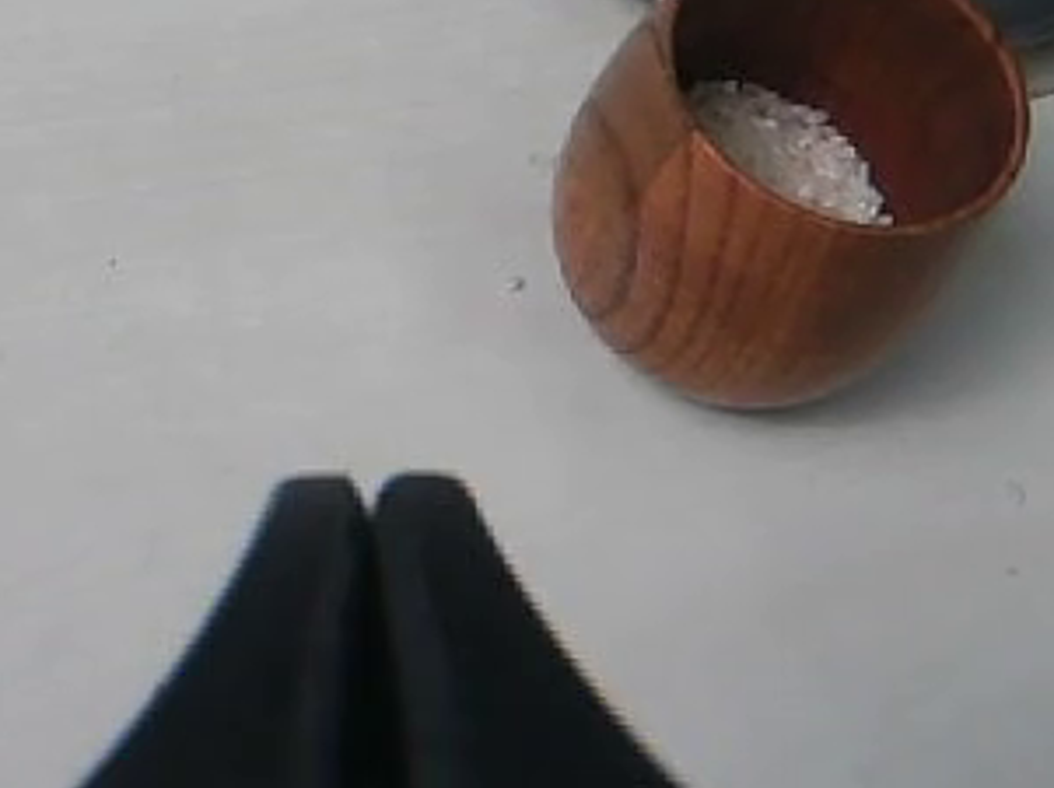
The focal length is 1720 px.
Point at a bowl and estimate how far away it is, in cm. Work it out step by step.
Position in the image: (754, 299)
Edge pixels: (620, 50), (944, 277)
Apparent size = √((944 - 620)² + (277 - 50)²) = 396 px
Actual size ≈ 6.8 cm
Depth = focal length × actual size / apparent size = 1720 × 6.8 / 396 = 29.5 cm
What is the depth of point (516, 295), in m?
0.356
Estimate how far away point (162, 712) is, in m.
0.086
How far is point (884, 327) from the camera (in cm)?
31.0
